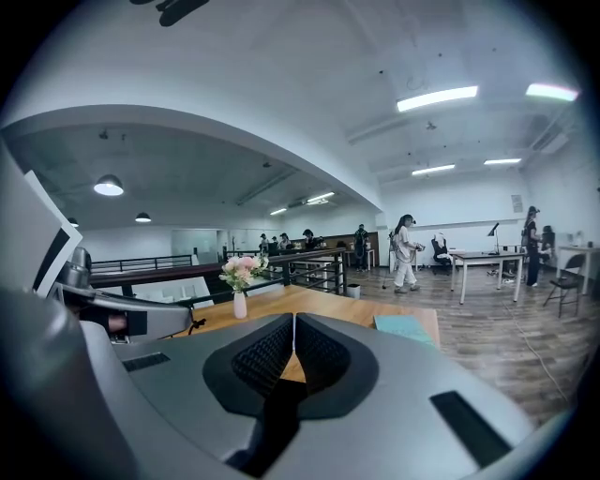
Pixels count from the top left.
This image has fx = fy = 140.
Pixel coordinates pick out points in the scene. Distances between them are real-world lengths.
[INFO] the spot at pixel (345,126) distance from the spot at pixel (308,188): 2.58 metres
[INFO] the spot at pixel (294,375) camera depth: 0.28 metres
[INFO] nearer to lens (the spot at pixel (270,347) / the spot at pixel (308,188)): the spot at pixel (270,347)
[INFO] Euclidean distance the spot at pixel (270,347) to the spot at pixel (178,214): 5.44 metres
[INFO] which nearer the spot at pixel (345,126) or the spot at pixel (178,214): the spot at pixel (345,126)
